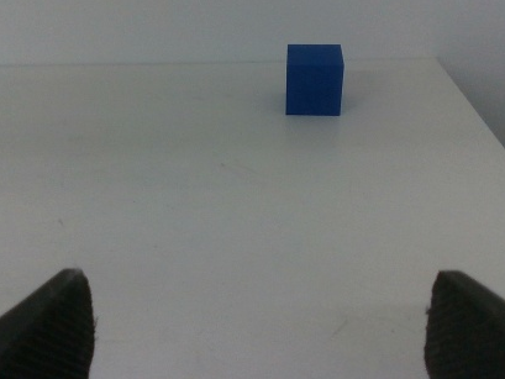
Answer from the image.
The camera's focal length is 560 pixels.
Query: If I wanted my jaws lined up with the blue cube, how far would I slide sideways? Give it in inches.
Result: 2.7 in right
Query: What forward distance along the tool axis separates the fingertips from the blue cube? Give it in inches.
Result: 15.4 in
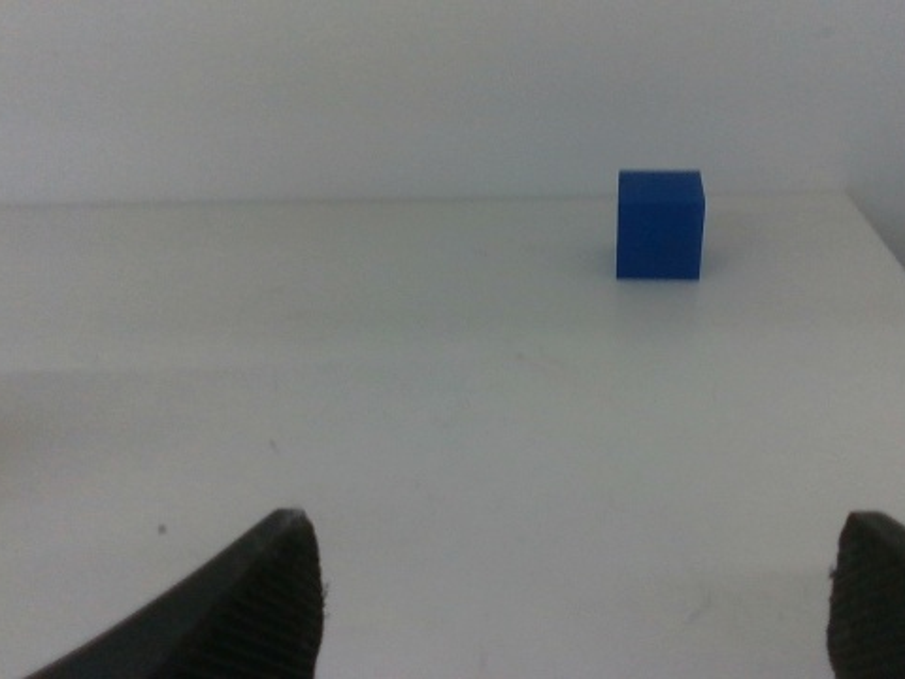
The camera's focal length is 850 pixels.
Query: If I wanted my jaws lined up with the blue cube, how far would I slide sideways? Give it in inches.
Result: 2.6 in right
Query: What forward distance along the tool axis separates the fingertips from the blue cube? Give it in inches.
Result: 15.4 in
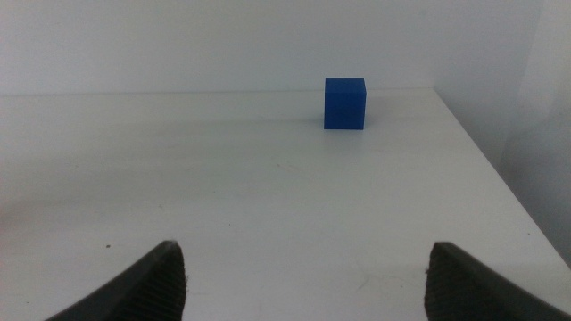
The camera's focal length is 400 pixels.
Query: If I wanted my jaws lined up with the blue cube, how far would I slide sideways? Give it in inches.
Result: 2.6 in right
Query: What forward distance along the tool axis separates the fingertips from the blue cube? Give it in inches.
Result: 15.4 in
